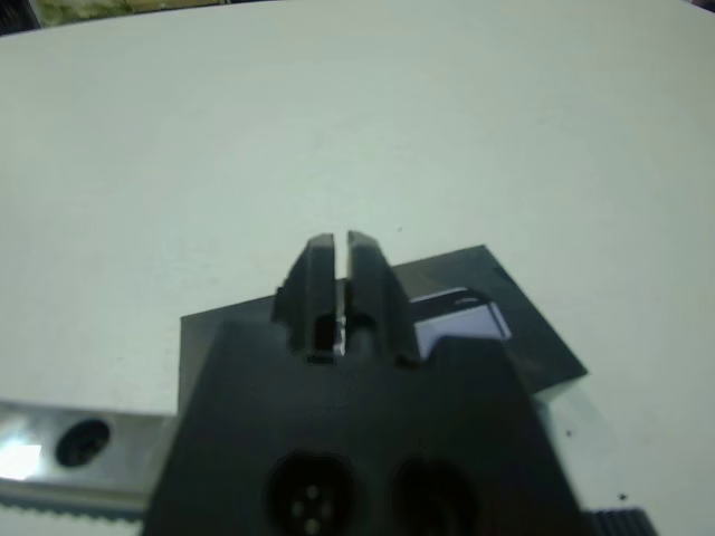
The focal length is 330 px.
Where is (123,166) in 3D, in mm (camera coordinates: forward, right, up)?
(238, -155, 74)

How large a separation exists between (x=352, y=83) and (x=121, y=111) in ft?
0.661

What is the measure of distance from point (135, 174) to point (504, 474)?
0.881 feet

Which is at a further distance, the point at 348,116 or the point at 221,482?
the point at 348,116

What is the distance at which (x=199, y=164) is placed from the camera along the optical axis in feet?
0.777

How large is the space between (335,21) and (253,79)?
5.87 inches

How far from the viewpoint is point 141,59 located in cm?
33.4

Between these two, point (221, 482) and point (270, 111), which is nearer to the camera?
point (221, 482)

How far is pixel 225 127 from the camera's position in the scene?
26.2 cm

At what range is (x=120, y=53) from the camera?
34.3 centimetres

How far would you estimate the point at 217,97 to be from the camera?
11.31 inches

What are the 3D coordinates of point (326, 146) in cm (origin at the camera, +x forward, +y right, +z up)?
(24.4, -0.8, 9.1)

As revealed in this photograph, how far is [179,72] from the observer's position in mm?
316

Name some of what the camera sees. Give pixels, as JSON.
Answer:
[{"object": "glossy grey-lavender strip", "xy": [461, 317]}]

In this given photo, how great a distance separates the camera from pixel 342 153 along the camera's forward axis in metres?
0.239

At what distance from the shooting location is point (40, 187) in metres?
0.229

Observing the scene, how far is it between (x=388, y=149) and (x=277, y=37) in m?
0.223

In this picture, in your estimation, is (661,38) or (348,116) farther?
(661,38)
